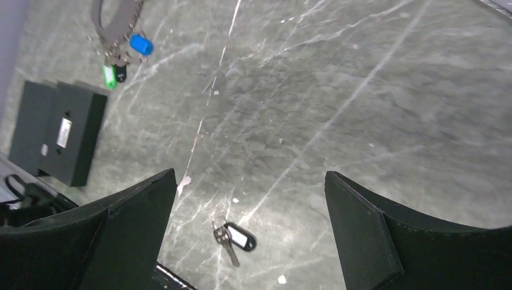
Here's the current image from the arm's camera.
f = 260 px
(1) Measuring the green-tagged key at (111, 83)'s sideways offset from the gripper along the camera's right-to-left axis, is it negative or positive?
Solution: positive
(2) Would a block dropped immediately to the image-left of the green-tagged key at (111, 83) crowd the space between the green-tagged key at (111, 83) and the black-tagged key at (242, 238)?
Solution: no
